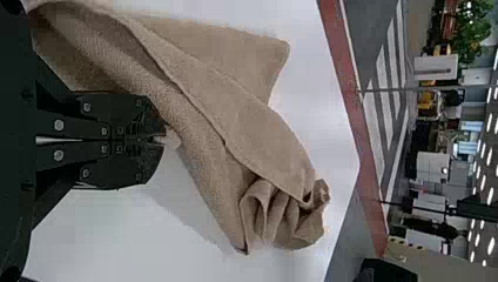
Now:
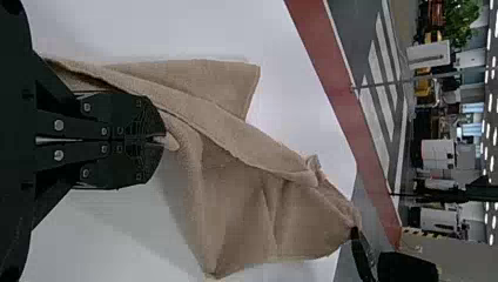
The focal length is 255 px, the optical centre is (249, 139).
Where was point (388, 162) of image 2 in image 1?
[383, 170]
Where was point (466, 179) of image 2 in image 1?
[457, 195]
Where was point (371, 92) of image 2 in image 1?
[375, 97]
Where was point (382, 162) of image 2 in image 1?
[377, 169]
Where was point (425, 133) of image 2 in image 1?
[422, 146]
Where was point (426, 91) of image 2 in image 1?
[429, 104]
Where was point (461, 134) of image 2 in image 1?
[456, 151]
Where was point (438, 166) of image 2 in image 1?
[431, 179]
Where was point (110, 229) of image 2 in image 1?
[79, 197]
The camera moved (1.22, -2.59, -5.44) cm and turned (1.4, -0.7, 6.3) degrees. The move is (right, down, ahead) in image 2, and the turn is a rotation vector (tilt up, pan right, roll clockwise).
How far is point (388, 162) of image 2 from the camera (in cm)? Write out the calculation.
Match in image 1: (383, 170)
Lens distortion: small
Corrected for the turn = (383, 170) rotated by (-1.4, 0.7, -6.3) degrees = (390, 161)
Disparity in x = 390 - 388 = 2 px, too small to triangulate
Depth by eye ~ 509.9 cm
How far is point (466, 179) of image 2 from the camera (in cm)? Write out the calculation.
Match in image 1: (457, 195)
Lens distortion: small
Corrected for the turn = (457, 195) rotated by (-1.4, 0.7, -6.3) degrees = (469, 178)
Disparity in x = 469 - 466 = 3 px, too small to triangulate
Depth by eye ~ 753.0 cm
